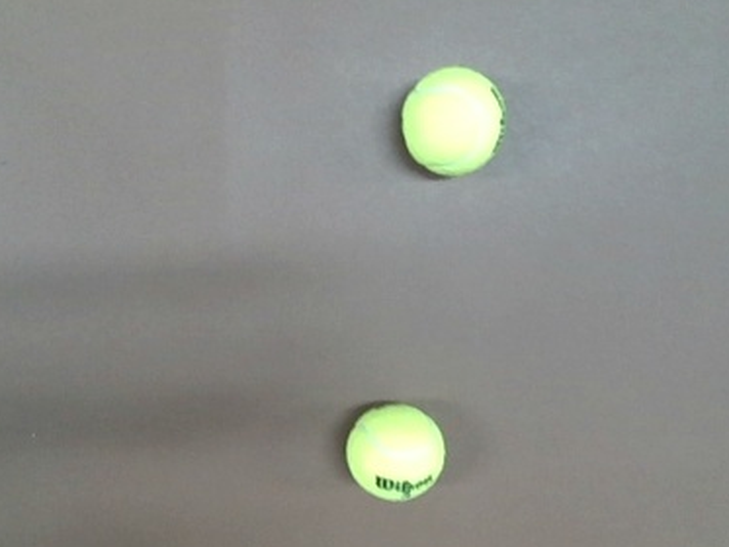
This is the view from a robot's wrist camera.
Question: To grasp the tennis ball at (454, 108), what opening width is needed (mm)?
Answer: Something like 62mm.

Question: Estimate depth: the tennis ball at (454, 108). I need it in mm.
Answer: Its depth is about 464mm.

